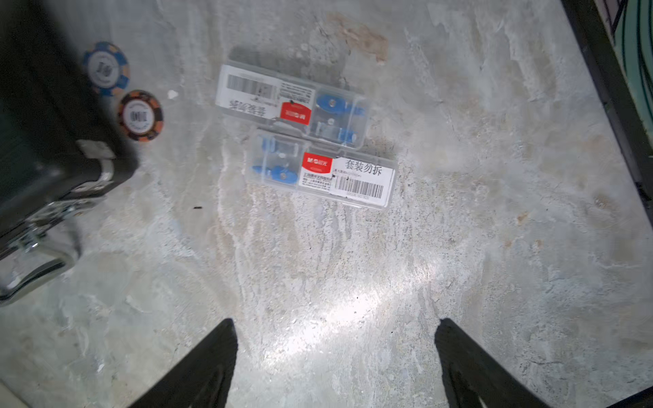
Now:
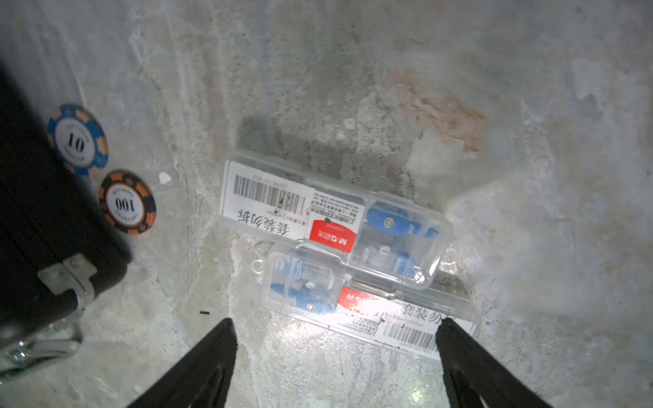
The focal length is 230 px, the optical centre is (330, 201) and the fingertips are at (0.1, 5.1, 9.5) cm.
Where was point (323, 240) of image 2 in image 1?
[289, 117]
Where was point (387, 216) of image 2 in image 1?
[331, 98]
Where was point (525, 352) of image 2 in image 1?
[437, 205]
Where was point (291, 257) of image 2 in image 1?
[267, 134]
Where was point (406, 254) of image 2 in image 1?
[345, 126]
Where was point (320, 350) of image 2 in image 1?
[292, 228]
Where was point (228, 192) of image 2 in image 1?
[223, 88]
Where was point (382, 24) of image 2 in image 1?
out of view
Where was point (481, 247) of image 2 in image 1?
[396, 126]
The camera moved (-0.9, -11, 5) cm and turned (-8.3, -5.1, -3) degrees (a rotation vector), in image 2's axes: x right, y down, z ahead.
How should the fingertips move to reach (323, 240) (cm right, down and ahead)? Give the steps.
Same point in image 1: (289, 117)
Lens distortion: small
With the camera's turn undone = (289, 117) rotated by (8.3, 5.1, 3) degrees = (313, 76)
Disparity in y = 76 - 240 = -164 px
Pixels from centre = 76 - 201 = -125 px
Depth = (focal length * move down - pixels from centre * move ahead) / disparity = (230 * (-11) - (-125) * 5) / (-164) = (-2530 - (-625)) / (-164) = -1905 / (-164) = 11.6 cm
Right of the camera ≈ -0.4 cm
Down from the camera ≈ 1.8 cm
Offset = (right, down, depth) - fingertips = (-0.4, 1.8, 11.6) - (0.1, 5.1, 9.5) = (-0.5, -3.3, 2.1) cm
Between the fingers? no
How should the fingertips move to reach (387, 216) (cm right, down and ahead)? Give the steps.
Same point in image 1: (331, 98)
Lens distortion: small
With the camera's turn undone = (331, 98) rotated by (8.3, 5.1, 3) degrees = (359, 55)
Disparity in y = 55 - 216 = -161 px
Pixels from centre = 55 - 201 = -146 px
Depth = (focal length * move down - pixels from centre * move ahead) / disparity = (230 * (-11) - (-146) * 5) / (-161) = (-2530 - (-730)) / (-161) = -1800 / (-161) = 11.2 cm
Right of the camera = (x - centre x) * depth / focal length = (387 - 330) * 11.2 / 230 = 2.8 cm
Down from the camera = (y - centre y) * depth / focal length = (216 - 201) * 11.2 / 230 = 0.7 cm
Offset = (right, down, depth) - fingertips = (2.8, 0.7, 11.2) - (0.1, 5.1, 9.5) = (2.7, -4.4, 1.7) cm
Between the fingers? no
